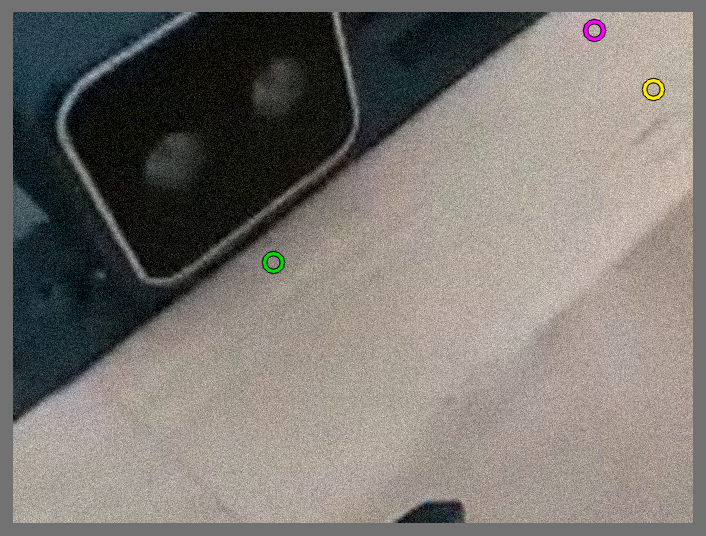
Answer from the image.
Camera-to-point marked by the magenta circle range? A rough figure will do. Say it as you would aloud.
Twenty-one centimetres.
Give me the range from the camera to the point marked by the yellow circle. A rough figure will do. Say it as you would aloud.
Twenty centimetres.
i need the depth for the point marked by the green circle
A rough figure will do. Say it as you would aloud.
Nineteen centimetres.
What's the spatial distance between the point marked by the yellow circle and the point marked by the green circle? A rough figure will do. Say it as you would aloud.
Seven centimetres.
